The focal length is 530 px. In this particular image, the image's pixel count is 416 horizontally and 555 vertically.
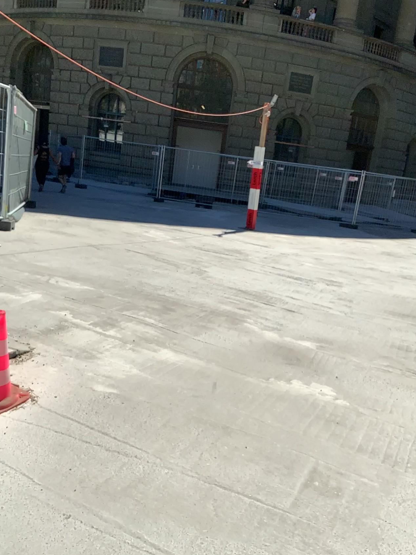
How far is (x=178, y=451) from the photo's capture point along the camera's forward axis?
238 cm

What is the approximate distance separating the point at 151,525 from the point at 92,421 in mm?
767

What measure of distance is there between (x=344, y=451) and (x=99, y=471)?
1176 millimetres

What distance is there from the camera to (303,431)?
2688mm

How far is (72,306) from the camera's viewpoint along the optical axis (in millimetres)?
4289

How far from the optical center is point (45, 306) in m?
4.16

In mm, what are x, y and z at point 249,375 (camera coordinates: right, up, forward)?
(264, -627, 3346)

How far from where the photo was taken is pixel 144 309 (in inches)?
178

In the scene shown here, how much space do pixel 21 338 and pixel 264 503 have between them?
6.73ft

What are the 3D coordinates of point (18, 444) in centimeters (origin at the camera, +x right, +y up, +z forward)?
(-83, -74, 231)

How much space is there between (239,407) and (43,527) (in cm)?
129

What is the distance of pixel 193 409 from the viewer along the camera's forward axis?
9.14 feet

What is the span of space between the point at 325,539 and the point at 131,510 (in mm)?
728

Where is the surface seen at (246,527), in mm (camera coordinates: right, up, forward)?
(145, -933, 1944)

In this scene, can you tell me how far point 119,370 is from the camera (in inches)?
125

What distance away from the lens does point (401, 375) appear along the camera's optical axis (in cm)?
375

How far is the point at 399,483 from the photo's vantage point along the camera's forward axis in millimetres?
2321
